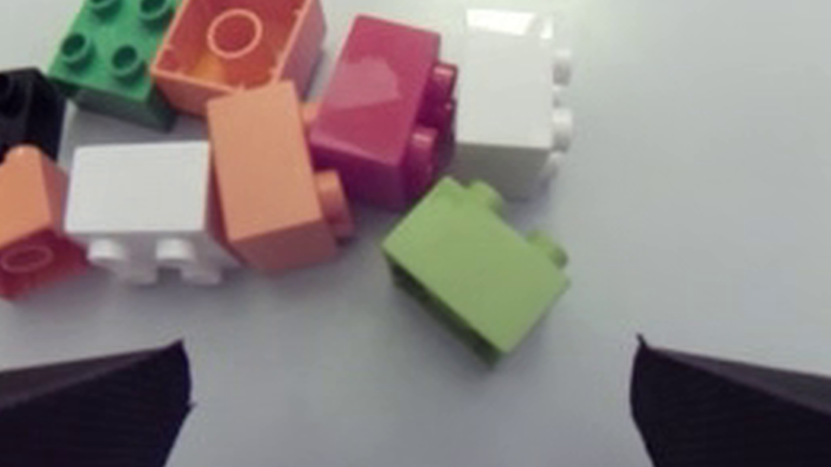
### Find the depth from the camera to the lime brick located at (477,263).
The camera is 13 cm from the lime brick located at (477,263).

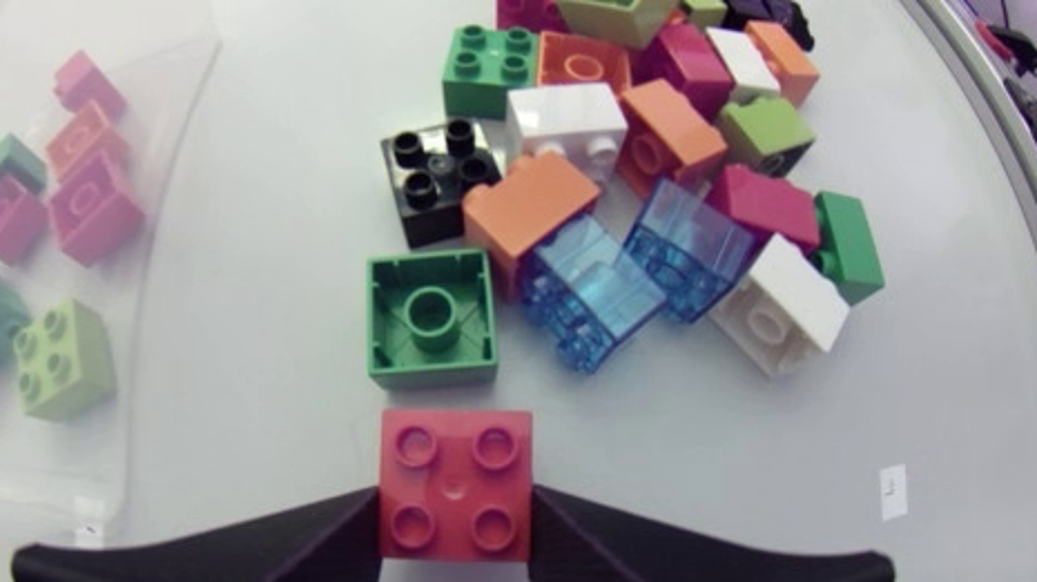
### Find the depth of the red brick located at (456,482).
The camera is 11 cm from the red brick located at (456,482).

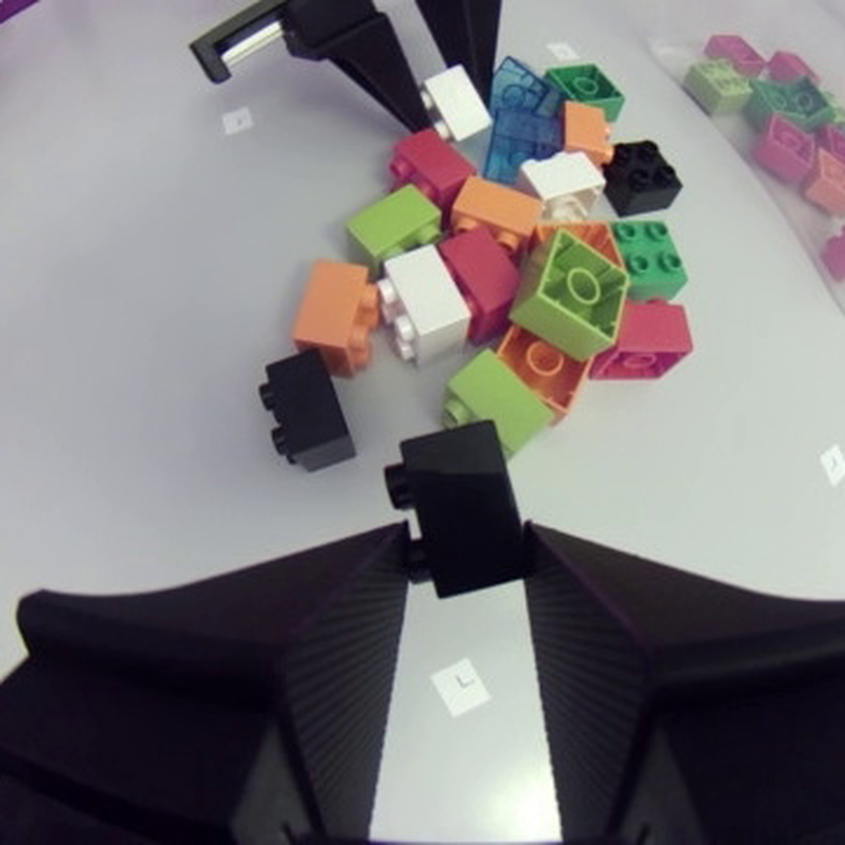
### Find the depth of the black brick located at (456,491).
The camera is 10 cm from the black brick located at (456,491).

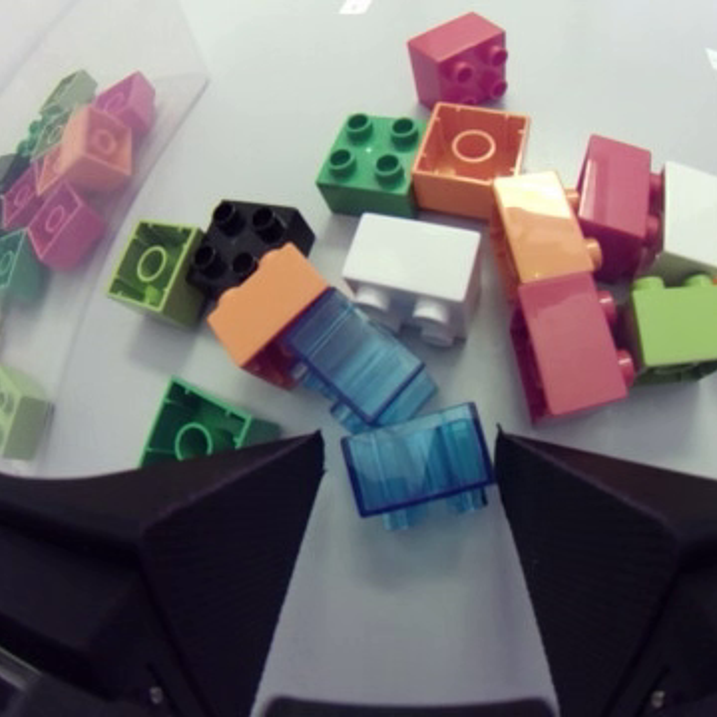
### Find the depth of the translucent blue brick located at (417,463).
The camera is 10 cm from the translucent blue brick located at (417,463).

